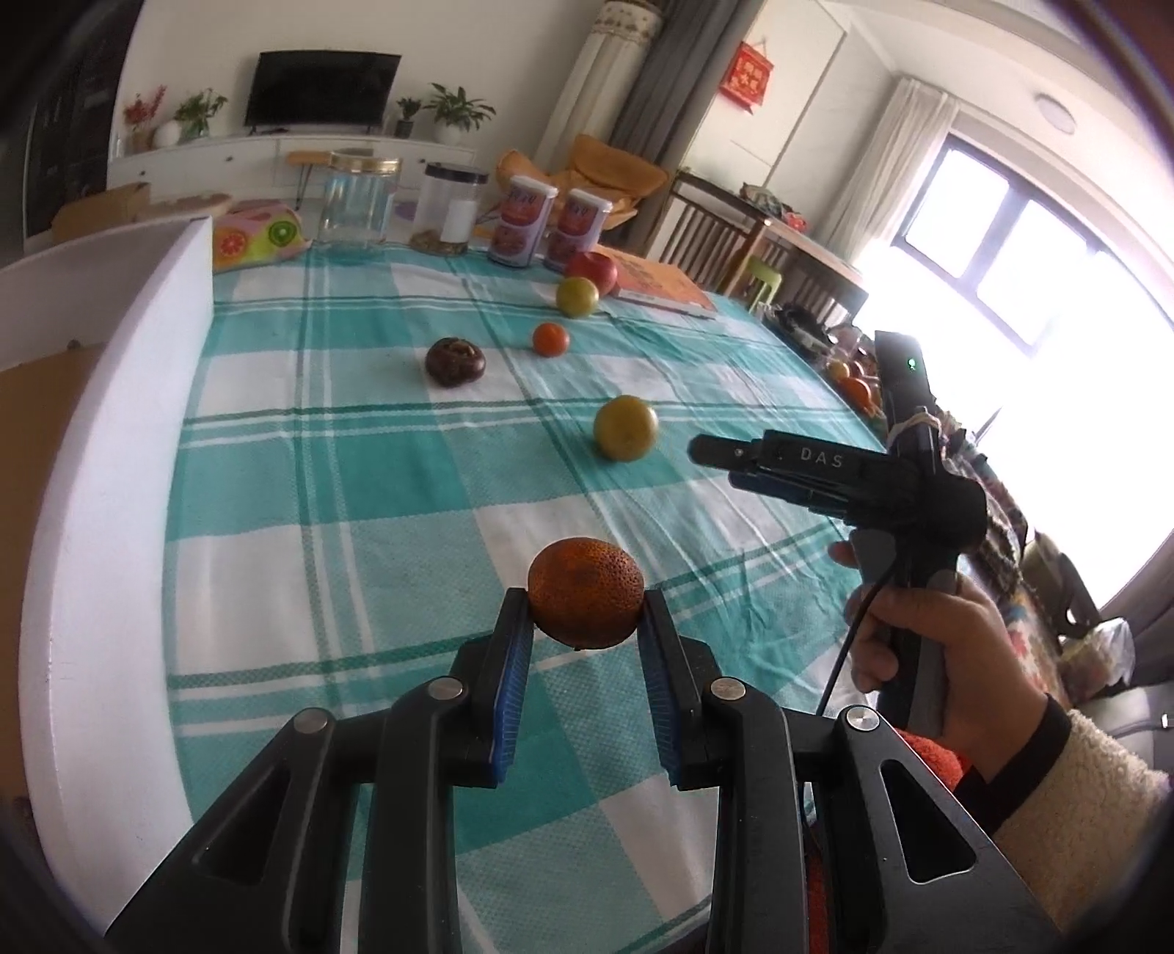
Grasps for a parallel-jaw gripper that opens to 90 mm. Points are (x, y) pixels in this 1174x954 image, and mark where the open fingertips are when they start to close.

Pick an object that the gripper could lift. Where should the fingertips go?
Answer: [[418, 350], [488, 393]]

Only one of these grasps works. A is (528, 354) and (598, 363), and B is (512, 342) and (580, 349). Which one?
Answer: B

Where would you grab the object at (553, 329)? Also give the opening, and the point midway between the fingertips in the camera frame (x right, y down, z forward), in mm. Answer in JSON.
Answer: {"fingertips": [[517, 329], [578, 365]], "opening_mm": 70, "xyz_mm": [-32, -131, 410]}

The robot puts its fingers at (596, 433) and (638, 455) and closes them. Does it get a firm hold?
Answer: No

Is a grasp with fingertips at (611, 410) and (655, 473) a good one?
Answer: Yes

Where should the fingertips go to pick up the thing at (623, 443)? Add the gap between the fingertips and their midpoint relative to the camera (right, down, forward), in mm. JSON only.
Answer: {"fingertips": [[574, 409], [663, 474]], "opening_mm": 84, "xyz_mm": [27, -34, 338]}

